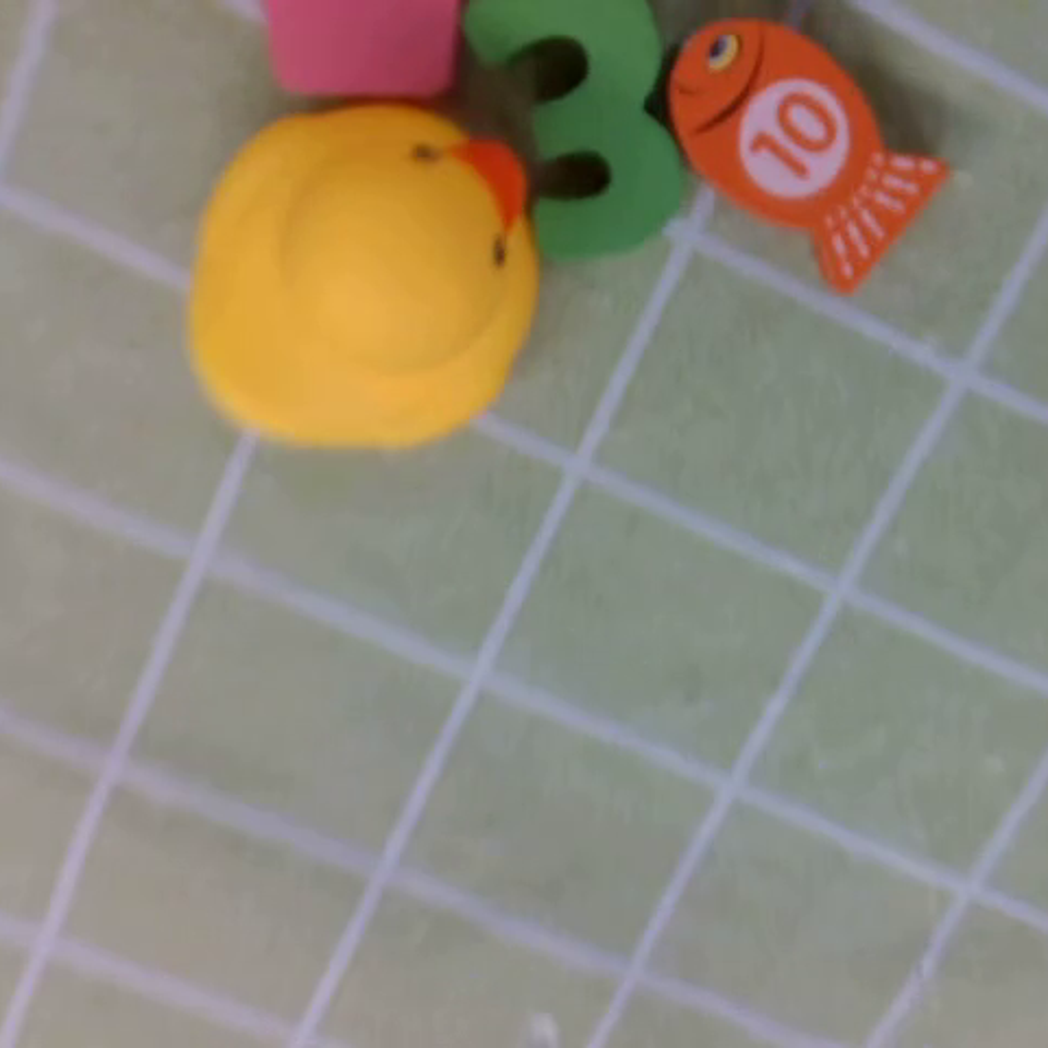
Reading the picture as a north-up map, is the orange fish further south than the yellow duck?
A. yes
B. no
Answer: B
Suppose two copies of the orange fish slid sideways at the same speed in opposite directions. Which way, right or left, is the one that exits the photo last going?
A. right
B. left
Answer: B
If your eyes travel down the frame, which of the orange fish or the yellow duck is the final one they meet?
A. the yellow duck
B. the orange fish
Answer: A
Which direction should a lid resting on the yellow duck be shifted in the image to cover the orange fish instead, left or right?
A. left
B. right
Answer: B
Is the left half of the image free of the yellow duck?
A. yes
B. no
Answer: B
